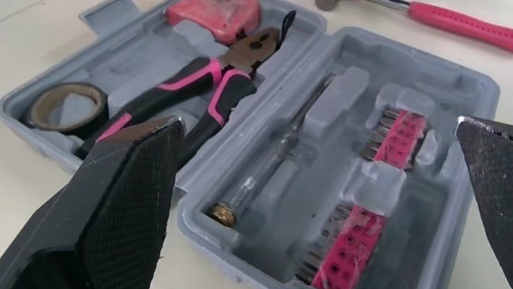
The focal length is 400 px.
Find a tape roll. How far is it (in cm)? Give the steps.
Pixel: (53, 99)
Edge pixels: (34, 100), (108, 115)
Apparent size = √((108 - 34)² + (115 - 100)²) = 76 px
Actual size ≈ 4.4 cm
Depth = focal length × actual size / apparent size = 400 × 4.4 / 76 = 23.2 cm
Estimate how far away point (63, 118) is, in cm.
22.9
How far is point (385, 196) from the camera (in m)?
0.199
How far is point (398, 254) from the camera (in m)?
0.186
